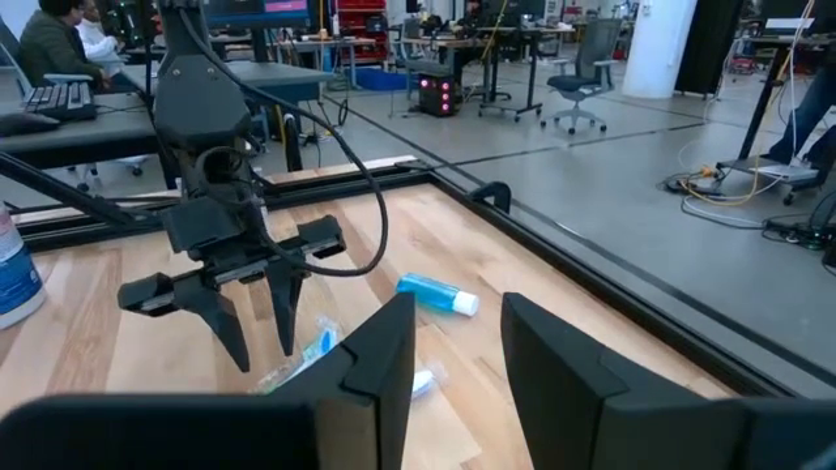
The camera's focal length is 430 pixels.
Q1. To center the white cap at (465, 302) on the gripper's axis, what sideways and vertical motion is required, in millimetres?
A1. right: 39 mm; down: 167 mm

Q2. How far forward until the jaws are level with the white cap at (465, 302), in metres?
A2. about 0.302 m

